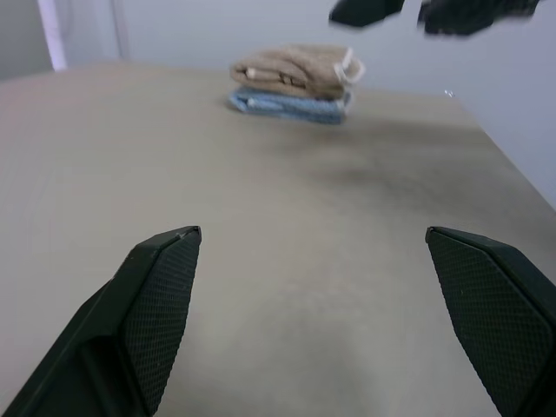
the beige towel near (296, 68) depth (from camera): 44.9 centimetres
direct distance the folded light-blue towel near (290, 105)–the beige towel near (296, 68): 5.0 centimetres
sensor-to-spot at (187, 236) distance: 9.2 centimetres
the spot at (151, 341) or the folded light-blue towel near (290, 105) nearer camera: the spot at (151, 341)
